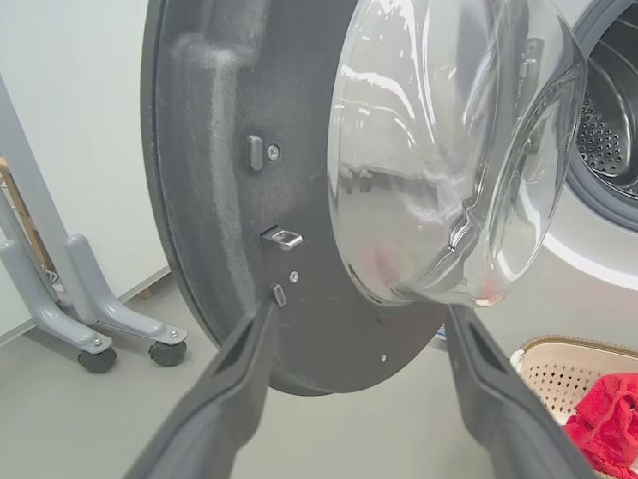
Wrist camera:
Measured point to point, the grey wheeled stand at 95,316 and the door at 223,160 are 765 mm apart.
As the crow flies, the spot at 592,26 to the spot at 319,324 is 456 mm.
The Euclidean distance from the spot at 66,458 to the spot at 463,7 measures 732 mm.
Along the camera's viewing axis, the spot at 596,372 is 532 mm out.
